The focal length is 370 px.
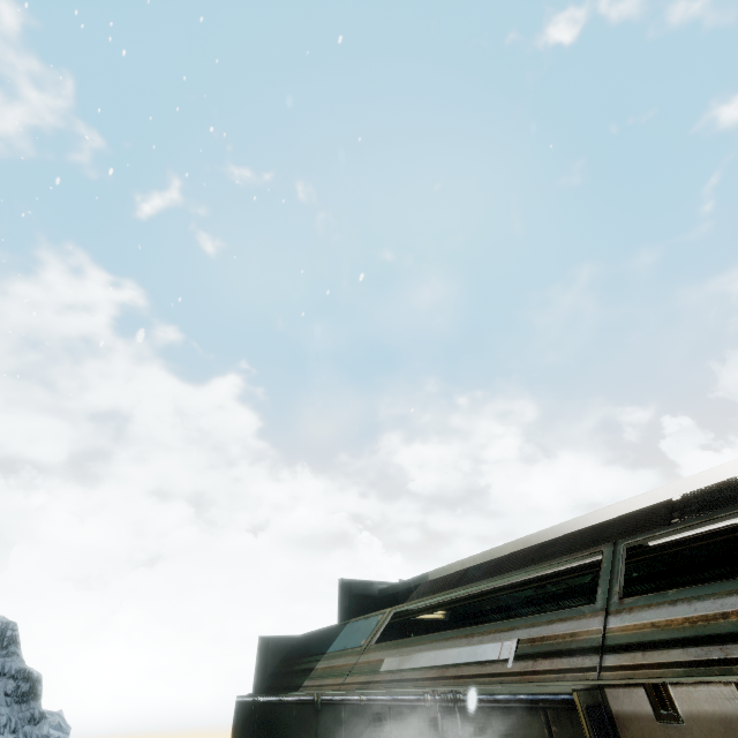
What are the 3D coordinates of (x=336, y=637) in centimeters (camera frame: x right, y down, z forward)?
(-56, 453, 624)

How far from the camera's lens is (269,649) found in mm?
7391

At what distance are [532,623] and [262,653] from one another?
6.43 metres

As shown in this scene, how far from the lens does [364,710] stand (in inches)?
145

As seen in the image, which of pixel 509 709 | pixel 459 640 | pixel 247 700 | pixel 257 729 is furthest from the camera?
pixel 247 700

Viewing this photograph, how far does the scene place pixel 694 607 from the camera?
7.43 feet

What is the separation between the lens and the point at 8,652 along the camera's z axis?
9.14 metres

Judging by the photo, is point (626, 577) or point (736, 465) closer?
point (736, 465)

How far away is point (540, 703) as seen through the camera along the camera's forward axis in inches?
90.9

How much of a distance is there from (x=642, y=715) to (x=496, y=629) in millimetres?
1494

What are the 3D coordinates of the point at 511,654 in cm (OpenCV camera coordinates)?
(116, 233, 301)

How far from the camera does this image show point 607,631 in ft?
8.41

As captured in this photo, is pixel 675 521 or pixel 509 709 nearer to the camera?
pixel 509 709

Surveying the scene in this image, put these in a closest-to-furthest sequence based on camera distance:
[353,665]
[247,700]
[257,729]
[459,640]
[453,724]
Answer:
1. [453,724]
2. [459,640]
3. [353,665]
4. [257,729]
5. [247,700]

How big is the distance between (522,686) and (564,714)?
0.43m

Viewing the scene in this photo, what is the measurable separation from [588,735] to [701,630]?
0.88 m

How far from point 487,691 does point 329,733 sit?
2.58 meters

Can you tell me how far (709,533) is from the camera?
10.2 feet

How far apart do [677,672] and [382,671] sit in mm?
3246

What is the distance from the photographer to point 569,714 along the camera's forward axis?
2.16 m

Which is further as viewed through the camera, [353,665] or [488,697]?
[353,665]

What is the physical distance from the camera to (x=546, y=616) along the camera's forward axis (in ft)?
10.2

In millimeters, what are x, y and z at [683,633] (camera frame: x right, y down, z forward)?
(1858, 1565, 2182)
